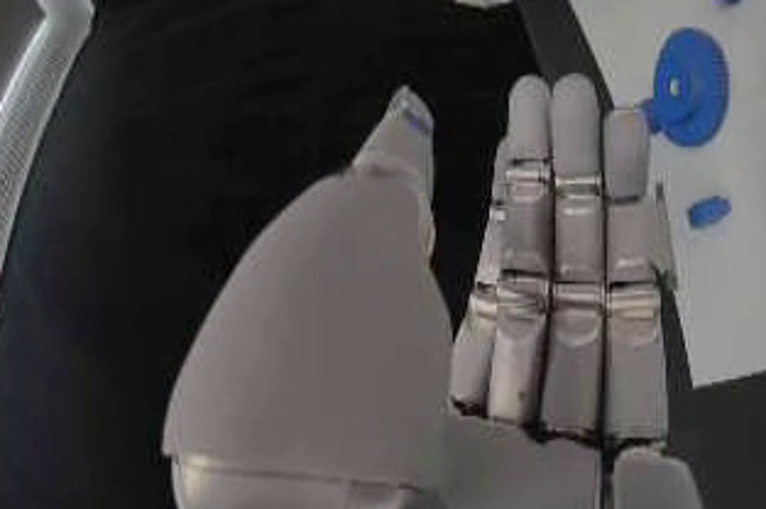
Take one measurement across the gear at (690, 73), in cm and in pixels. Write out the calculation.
Real size ~ 6.0 cm
Edge pixels: (690, 28), (690, 148)
Size in pixels = 148 - 28 = 120 px
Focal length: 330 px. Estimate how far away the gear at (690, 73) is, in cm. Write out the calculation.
Distance = focal length * real size / size in pixels = 330 * 6.0 / 120 = 16.5 cm
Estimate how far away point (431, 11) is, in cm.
88.4
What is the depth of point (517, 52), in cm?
81.1
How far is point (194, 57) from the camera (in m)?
0.850
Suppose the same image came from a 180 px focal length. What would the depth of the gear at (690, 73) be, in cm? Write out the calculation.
Distance = focal length * real size / size in pixels = 180 * 6.0 / 120 = 9.0 cm
